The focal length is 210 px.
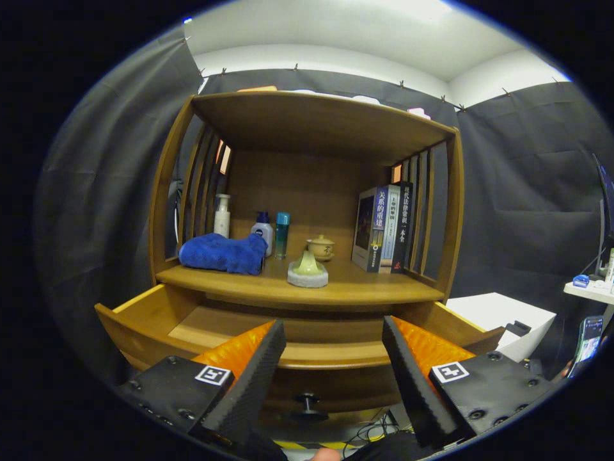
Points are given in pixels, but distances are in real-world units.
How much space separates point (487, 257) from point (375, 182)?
37.00 inches

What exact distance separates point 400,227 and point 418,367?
46.0 centimetres

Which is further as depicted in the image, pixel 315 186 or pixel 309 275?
pixel 315 186

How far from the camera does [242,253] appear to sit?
396mm

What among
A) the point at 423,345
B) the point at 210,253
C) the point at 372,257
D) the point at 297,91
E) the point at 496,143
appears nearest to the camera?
the point at 423,345

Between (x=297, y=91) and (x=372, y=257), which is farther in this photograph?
(x=372, y=257)

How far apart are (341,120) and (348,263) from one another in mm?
443

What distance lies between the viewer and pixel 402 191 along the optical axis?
18.76 inches

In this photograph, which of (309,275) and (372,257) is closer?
(309,275)

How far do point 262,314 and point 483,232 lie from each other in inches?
50.85

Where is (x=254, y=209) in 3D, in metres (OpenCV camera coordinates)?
(-0.176, -0.080, 0.663)

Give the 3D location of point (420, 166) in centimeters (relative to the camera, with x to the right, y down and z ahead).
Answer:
(29.4, -19.7, 46.1)

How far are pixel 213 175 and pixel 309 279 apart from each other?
43.4cm

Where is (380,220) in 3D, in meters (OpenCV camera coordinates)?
(0.179, -0.028, 0.479)

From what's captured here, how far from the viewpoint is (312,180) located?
66.0cm

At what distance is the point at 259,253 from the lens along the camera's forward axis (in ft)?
1.363

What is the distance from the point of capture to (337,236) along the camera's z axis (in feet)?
2.196

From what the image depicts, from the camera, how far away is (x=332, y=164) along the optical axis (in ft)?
2.151

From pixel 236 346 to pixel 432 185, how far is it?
505 millimetres

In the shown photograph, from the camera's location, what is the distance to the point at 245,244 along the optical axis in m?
0.440

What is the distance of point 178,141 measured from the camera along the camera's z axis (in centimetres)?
29.4

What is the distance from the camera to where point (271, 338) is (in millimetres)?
116

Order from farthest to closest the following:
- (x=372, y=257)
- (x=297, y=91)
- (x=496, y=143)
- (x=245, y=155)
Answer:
(x=496, y=143) → (x=245, y=155) → (x=372, y=257) → (x=297, y=91)
